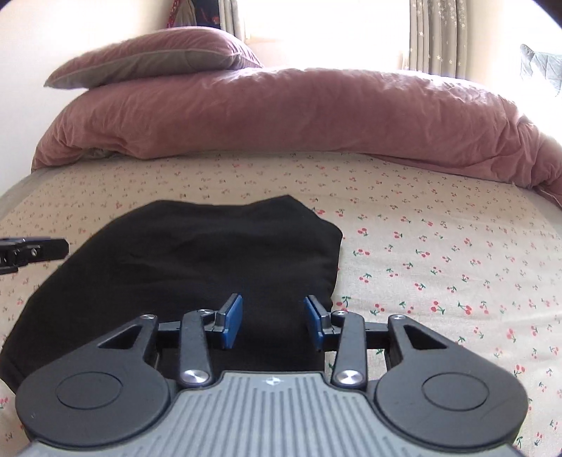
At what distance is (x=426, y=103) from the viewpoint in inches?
16.77

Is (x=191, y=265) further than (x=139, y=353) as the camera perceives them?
Yes

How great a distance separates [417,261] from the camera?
0.876 ft

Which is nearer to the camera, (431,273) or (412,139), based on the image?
(431,273)

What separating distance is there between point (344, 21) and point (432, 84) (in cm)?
185.7

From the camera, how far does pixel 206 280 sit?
205 millimetres

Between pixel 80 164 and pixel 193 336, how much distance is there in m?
0.788

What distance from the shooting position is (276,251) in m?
0.227

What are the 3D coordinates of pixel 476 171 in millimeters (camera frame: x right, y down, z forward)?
(462, -163, 454)

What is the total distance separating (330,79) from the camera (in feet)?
1.419

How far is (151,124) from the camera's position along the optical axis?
0.477 m

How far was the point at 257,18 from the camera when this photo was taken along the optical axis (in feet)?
5.639

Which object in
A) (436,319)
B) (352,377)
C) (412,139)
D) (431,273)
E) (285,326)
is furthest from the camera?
(412,139)

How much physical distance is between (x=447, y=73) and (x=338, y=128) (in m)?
2.052

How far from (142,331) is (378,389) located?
7.3cm

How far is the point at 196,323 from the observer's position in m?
0.088

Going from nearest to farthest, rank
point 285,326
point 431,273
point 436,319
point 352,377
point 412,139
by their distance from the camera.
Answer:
point 352,377, point 285,326, point 436,319, point 431,273, point 412,139

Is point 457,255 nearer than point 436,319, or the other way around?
point 436,319

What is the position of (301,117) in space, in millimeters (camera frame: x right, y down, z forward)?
(52, -234, 454)

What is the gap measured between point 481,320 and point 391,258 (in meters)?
0.124

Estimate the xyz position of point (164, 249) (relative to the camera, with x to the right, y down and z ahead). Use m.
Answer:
(-0.110, 0.006, 0.252)

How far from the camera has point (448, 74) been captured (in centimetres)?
149.0

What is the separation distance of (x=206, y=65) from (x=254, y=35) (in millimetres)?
1951
